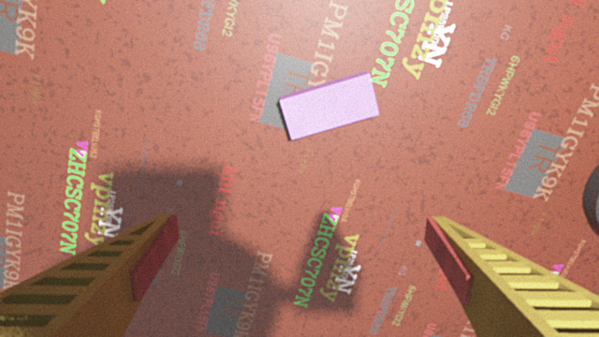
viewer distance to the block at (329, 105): 0.295 m
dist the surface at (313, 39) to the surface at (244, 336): 0.286 m
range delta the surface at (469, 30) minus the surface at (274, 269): -0.067 m
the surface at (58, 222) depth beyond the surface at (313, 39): 0.047 m
